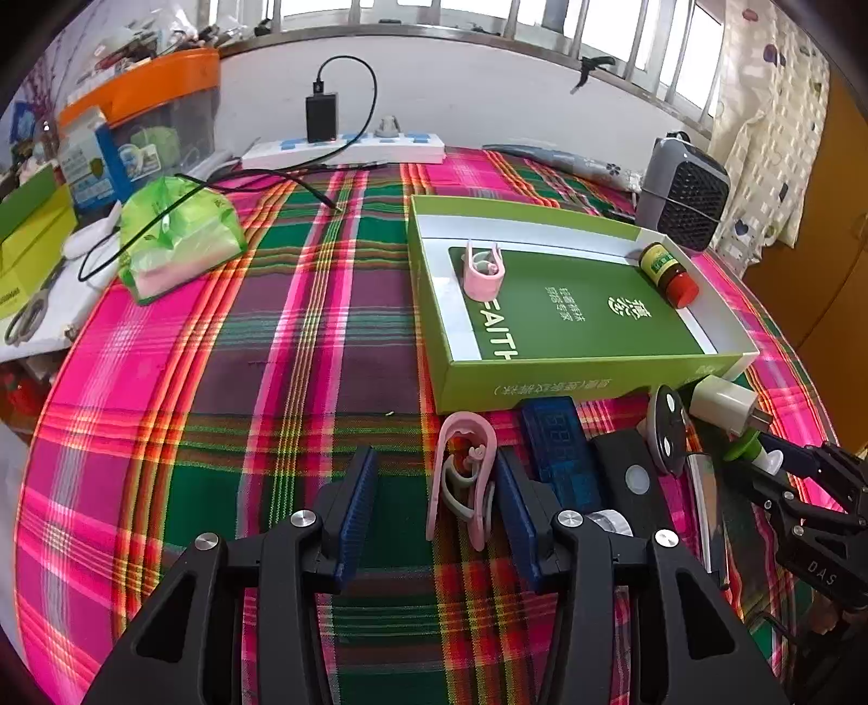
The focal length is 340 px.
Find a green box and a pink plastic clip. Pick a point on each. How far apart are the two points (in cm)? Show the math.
Green box: pixel (625, 341), depth ≈ 18.6 cm
Pink plastic clip: pixel (477, 265), depth ≈ 19.2 cm
Difference across the image ≈ 10.5 cm
Depth difference = 19.2 − 18.6 = 0.6 cm
Distance = √(difference across the image² + depth difference²) = √(10.5² + 0.6²) = 10.5 cm
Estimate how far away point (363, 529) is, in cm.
8.8
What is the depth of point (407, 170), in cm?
33.2
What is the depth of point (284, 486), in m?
0.12
